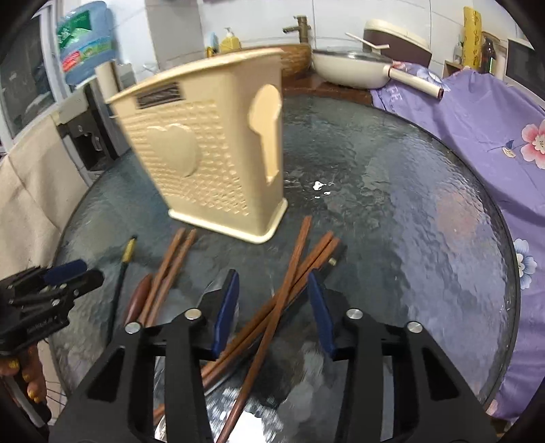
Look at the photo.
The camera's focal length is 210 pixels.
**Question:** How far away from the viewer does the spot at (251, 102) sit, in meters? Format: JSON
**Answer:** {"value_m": 0.106}

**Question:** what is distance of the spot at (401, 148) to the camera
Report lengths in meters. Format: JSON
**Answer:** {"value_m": 0.298}

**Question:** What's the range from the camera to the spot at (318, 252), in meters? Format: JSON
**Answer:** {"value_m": 0.178}

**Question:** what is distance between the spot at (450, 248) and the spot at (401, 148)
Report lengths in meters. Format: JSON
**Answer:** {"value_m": 0.205}

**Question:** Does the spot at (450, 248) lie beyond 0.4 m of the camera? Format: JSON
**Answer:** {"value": false}

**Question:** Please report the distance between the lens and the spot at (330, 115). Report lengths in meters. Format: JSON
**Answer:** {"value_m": 0.401}

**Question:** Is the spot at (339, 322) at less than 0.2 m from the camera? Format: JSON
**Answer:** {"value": true}

